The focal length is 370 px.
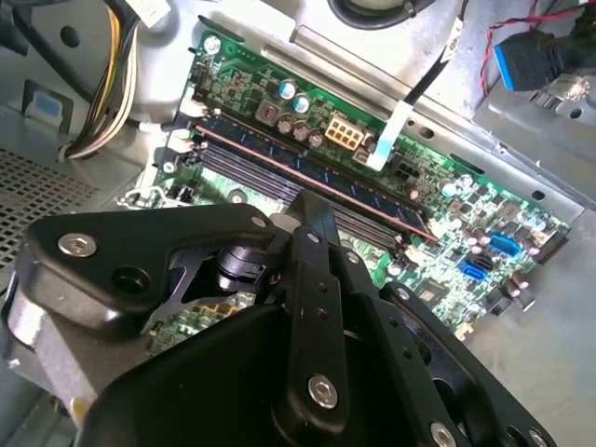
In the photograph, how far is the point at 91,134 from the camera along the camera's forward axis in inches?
7.79

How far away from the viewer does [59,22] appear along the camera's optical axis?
189 millimetres

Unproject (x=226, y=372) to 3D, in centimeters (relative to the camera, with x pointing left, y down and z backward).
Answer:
(1.3, 2.7, -6.6)

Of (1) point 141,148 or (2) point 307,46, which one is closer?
(2) point 307,46

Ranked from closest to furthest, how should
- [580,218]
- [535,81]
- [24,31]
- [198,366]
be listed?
[198,366]
[535,81]
[24,31]
[580,218]

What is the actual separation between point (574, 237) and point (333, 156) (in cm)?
15.9

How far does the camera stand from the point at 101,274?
6.6 cm

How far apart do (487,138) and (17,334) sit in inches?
9.01

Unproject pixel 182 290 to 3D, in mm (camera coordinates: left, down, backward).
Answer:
(30, 17, -95)

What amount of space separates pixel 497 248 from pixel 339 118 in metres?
0.13

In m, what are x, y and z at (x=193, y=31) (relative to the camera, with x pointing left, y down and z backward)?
(0.054, -0.099, -0.189)

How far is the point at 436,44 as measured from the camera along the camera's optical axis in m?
0.19

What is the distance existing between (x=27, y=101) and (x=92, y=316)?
0.676 feet

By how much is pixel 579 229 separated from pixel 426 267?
94 mm

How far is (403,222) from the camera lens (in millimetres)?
194

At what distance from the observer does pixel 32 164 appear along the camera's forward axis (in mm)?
181

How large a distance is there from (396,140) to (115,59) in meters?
0.15

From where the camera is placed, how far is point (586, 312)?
0.666 feet

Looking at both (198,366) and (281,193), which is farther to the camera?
(281,193)

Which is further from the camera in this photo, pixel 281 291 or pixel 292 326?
pixel 281 291

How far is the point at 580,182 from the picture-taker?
0.12 m

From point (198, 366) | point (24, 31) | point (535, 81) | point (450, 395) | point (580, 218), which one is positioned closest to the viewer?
point (198, 366)

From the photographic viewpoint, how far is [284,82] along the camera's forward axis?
18.4 centimetres
